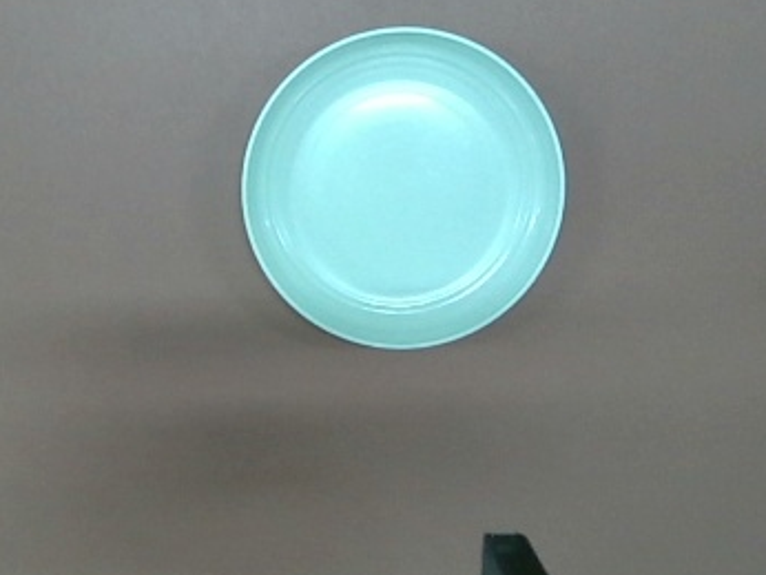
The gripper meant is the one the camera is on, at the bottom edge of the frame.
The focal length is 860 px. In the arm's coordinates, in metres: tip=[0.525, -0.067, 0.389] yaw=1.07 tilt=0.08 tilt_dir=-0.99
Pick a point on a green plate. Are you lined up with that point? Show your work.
Green plate: at (404, 162)
Spot straight below the gripper: (291, 234)
Gap right in the image ≈ 0.071 m
Gap up in the image ≈ 0.043 m
Image right, in the arm's axes = (cos(yaw), sin(yaw)) = (cos(1.07), sin(1.07)) = (0.480, 0.877)
Image up, in the arm's axes = (-sin(yaw), cos(yaw)) = (-0.877, 0.480)
Move = gap right × image right + gap up × image up = 0.071 × (0.480, 0.877) + 0.043 × (-0.877, 0.480) = (-0.004, 0.083) m
Target = tip + move = (0.525, -0.067) + (-0.004, 0.083) = (0.521, 0.016) m
Distance to move = √((-0.004)² + 0.083²) = 0.083 m
Lined up (within 0.02 m)? 0.083 ≥ 0.02, so no
